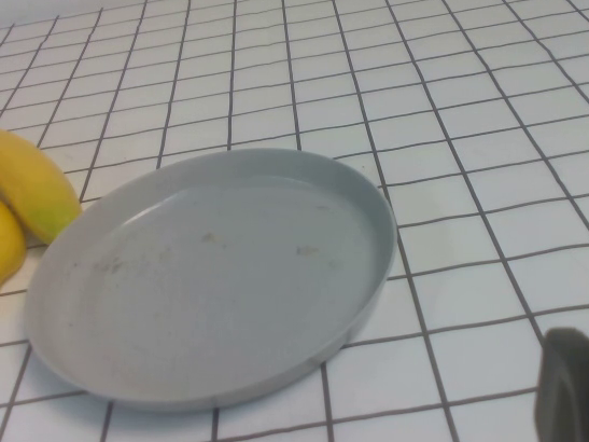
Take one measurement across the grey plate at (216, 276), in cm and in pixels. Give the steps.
Real span ≈ 18.6 cm
Edge pixels: (26, 335), (395, 229)
Span in pixels = √((395 - 26)² + (335 - 229)²) = 384 px
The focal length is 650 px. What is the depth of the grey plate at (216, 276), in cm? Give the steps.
Distance = focal length × real span / span in pixels = 650 × 18.6 / 384 = 31.5 cm
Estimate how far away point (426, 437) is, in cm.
26.1
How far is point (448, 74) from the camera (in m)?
0.489
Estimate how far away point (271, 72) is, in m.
0.533
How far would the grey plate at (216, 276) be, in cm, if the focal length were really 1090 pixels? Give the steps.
Distance = focal length × real span / span in pixels = 1090 × 18.6 / 384 = 52.8 cm
